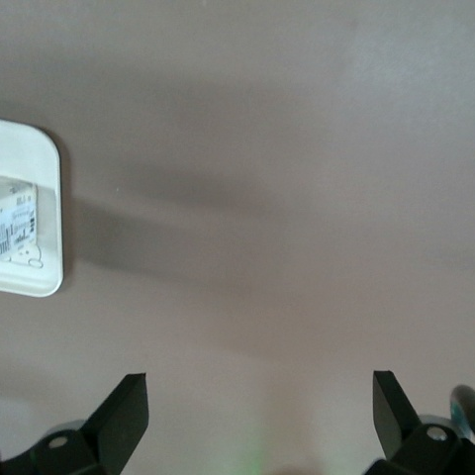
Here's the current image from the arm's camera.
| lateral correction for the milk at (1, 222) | left |
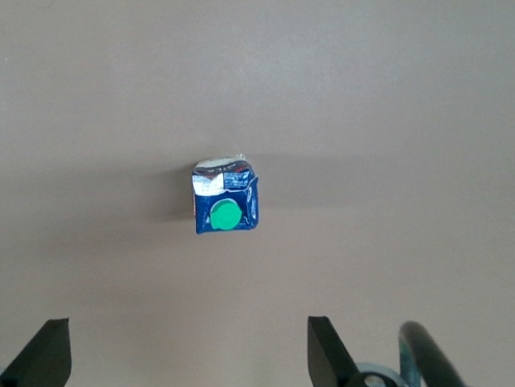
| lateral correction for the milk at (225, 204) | right |
